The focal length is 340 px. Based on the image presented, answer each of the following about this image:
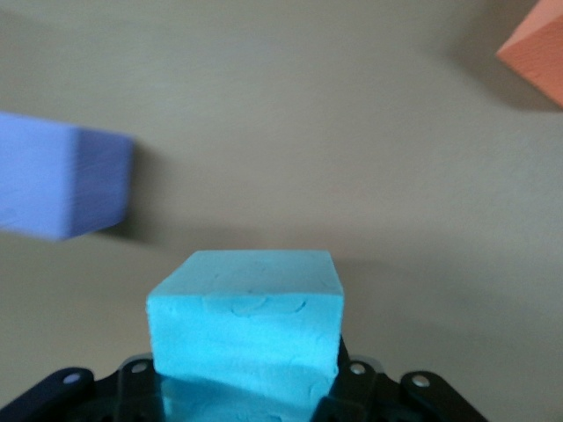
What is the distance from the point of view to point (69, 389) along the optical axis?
0.100m

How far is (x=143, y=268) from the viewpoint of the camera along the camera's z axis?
0.240 m

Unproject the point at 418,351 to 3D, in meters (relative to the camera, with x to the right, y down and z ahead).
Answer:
(0.093, 0.096, 0.235)

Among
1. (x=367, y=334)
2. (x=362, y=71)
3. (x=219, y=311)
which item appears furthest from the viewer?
(x=367, y=334)

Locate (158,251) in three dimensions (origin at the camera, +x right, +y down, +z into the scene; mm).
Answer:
(-87, 27, 237)

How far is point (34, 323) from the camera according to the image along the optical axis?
0.250 metres

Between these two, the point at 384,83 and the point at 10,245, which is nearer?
the point at 384,83

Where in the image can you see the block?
[246, 326]

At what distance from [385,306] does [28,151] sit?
228mm

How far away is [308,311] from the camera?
0.335ft

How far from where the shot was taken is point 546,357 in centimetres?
22.9

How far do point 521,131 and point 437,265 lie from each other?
0.100 m

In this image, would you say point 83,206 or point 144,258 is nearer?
point 83,206

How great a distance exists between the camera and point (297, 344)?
4.11 inches

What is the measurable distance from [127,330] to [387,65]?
0.837 ft

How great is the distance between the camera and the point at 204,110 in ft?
0.732

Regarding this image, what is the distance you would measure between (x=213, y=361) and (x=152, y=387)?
20 mm

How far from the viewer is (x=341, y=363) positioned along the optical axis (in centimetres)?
11.7
